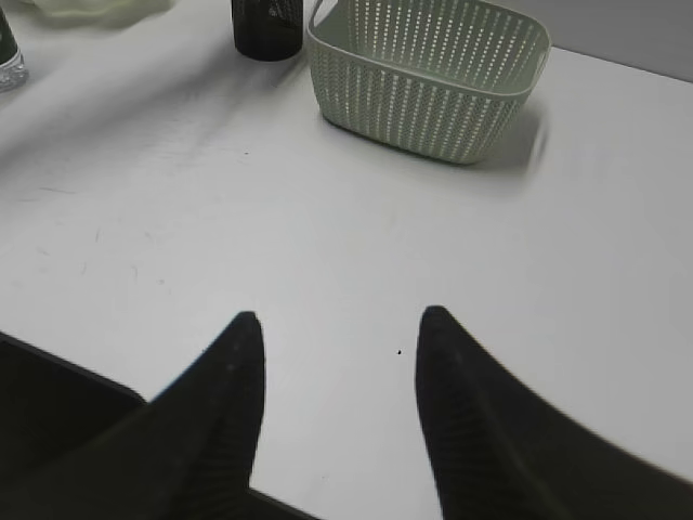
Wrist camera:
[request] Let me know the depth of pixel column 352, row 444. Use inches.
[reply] Maybe 13.0 inches.
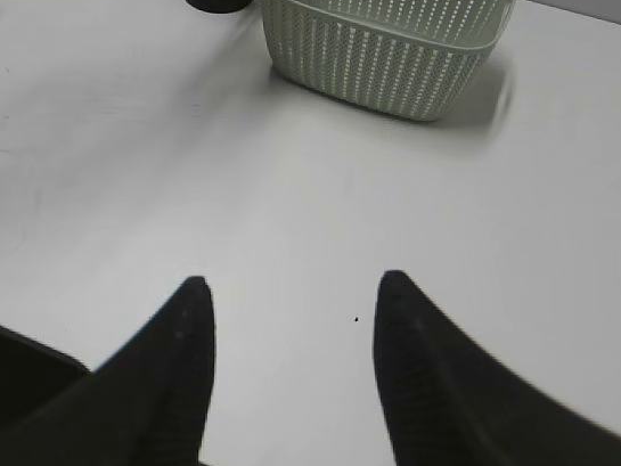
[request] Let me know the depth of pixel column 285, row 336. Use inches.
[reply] Maybe 14.3 inches.
